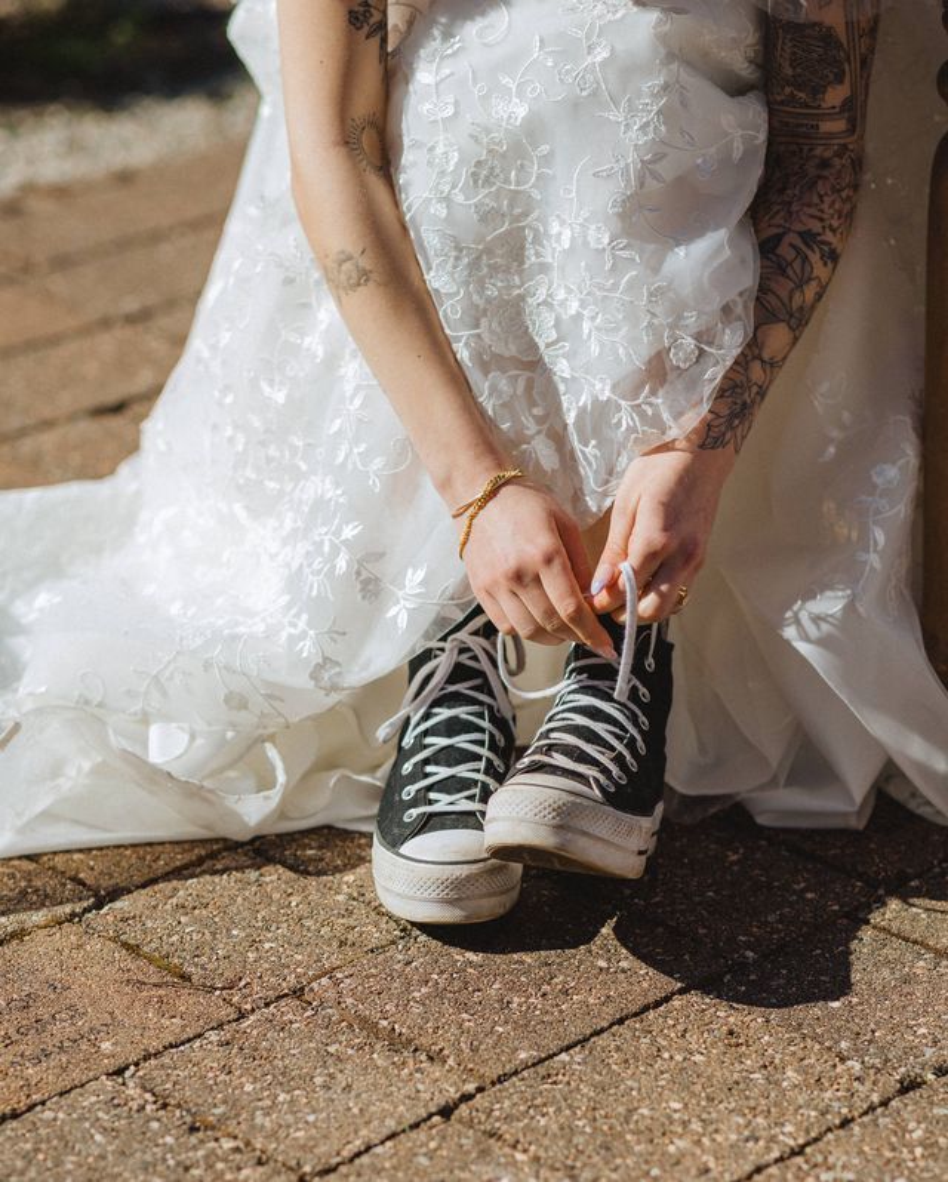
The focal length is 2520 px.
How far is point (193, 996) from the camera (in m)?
1.538
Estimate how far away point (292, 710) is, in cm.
170.1
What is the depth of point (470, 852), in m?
1.582
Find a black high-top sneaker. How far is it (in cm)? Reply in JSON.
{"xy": [446, 784], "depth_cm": 162.7}
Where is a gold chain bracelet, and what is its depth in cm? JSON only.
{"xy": [482, 502], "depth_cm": 157.5}
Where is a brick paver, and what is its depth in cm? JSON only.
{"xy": [516, 979], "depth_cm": 154.6}
